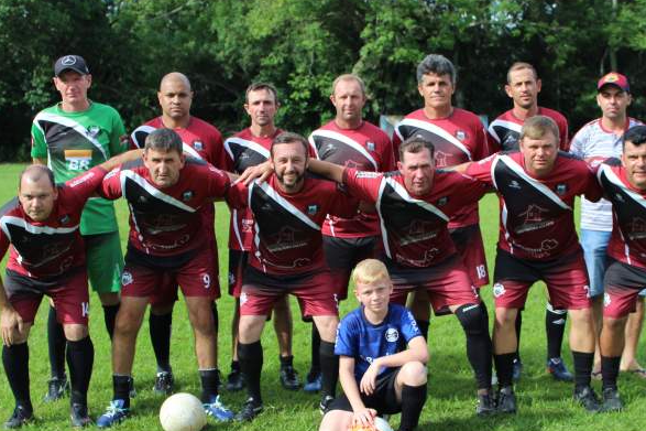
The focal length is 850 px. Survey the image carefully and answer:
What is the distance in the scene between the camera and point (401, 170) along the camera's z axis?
5230 millimetres

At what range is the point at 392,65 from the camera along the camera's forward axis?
126 ft

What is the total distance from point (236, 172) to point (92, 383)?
1.81 metres

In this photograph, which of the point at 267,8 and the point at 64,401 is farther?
the point at 267,8

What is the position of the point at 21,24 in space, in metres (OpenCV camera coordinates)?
(-12.08, -7.62, 35.14)

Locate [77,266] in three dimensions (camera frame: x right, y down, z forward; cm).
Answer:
(-155, 32, 544)

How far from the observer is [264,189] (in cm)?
529

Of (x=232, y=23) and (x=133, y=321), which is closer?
(x=133, y=321)

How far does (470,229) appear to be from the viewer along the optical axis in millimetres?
5744

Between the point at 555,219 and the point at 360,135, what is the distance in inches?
57.5

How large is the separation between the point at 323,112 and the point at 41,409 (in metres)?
34.9

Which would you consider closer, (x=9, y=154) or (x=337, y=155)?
(x=337, y=155)

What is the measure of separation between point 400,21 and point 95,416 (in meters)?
32.7

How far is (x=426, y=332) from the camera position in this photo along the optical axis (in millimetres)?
5813

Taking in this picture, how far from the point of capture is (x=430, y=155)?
5.18 meters

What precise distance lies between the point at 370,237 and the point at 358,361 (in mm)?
1238

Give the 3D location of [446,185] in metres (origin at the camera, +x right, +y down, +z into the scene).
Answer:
(0.77, -0.18, 5.29)

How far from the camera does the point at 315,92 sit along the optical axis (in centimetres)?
3988

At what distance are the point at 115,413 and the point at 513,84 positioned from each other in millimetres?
3467

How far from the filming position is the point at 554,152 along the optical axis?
5.12 meters

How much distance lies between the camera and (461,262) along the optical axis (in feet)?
18.1
